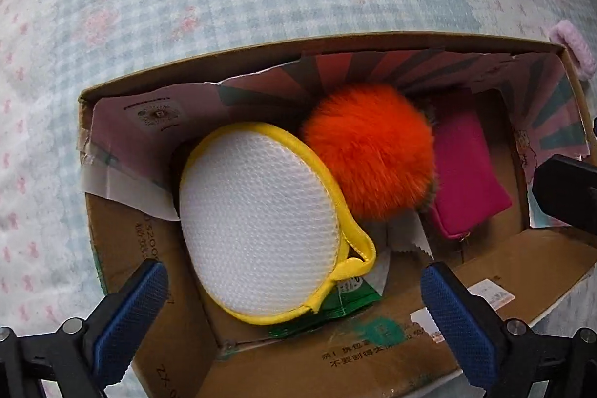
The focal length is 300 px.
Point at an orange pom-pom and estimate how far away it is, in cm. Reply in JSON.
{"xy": [370, 137], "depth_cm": 13.4}
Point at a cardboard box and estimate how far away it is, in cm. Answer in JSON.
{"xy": [213, 373], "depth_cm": 15.6}
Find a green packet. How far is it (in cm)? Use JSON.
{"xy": [354, 293], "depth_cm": 17.9}
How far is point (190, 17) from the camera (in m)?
0.217
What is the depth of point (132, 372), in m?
0.189
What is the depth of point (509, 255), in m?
0.192
